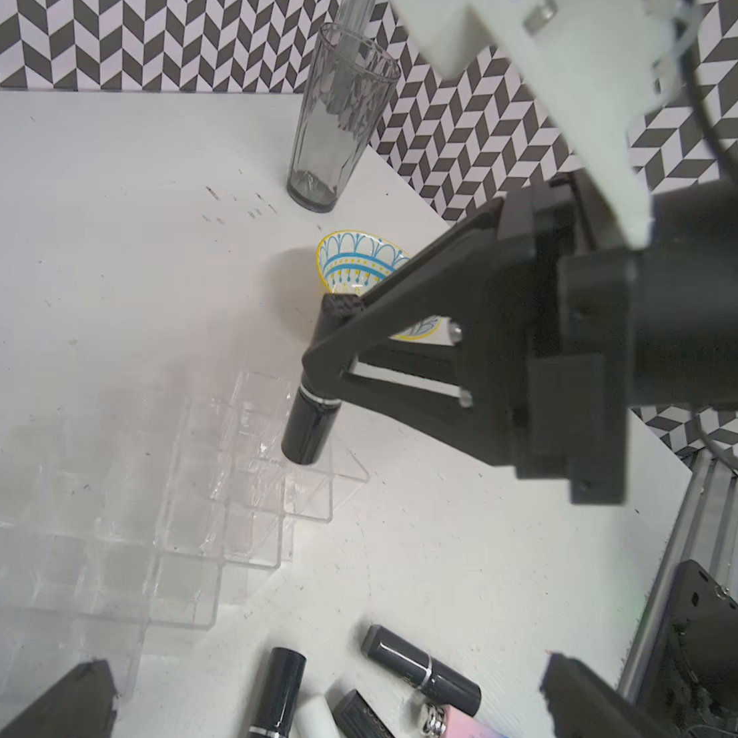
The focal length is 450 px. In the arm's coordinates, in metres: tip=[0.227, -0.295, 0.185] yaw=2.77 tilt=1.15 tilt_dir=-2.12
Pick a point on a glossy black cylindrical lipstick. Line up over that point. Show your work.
Glossy black cylindrical lipstick: at (313, 423)
Going straight down, the gripper lands at: (186, 736)
Offset right in the picture ~ 0.021 m
Offset up in the picture ~ 0.101 m
Picture right, in the arm's axes = (cos(yaw), sin(yaw)) = (cos(2.77), sin(2.77)) = (-0.932, 0.363)
Picture up, in the arm's axes = (-sin(yaw), cos(yaw)) = (-0.363, -0.932)
Move = offset right * picture right + offset up * picture up = 0.021 * (-0.932, 0.363) + 0.101 * (-0.363, -0.932) = (-0.056, -0.087) m
Goal = tip + move = (0.227, -0.295) + (-0.056, -0.087) = (0.171, -0.382) m
Length of the move = sqrt((-0.056)**2 + (-0.087)**2) = 0.103 m
Lined up to begin with (within 0.02 m)? 0.103 >= 0.02, so no
